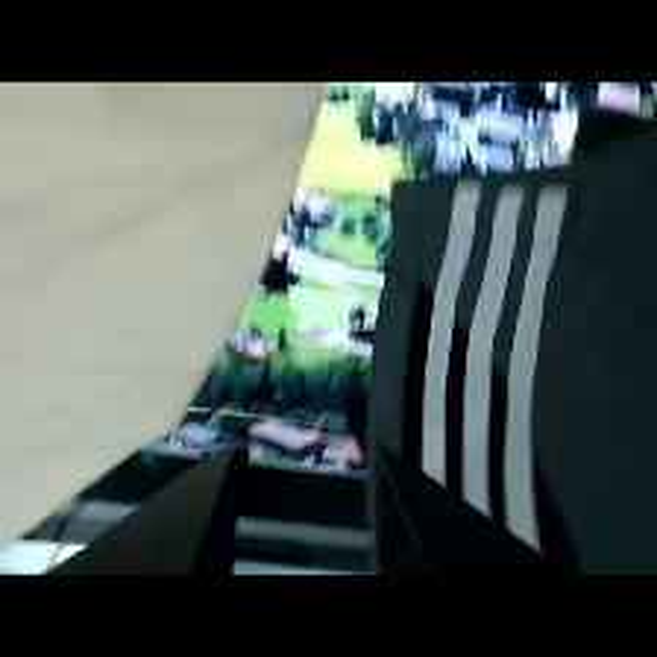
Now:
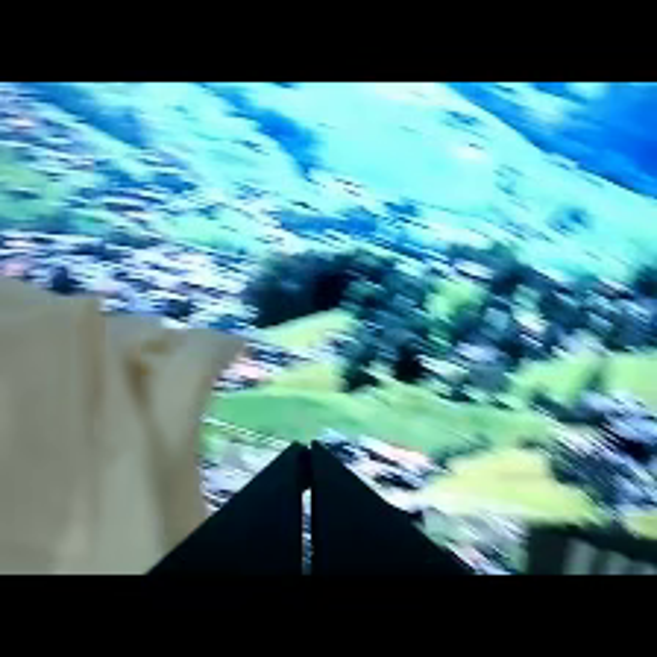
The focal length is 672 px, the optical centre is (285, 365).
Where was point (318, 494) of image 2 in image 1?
on the gripper
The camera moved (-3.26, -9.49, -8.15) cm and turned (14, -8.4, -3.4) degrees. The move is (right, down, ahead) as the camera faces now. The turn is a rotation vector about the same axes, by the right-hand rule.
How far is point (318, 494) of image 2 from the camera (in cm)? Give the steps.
In image 1: it moves with the camera, so can't triangulate
Depth ~ 13.5 cm
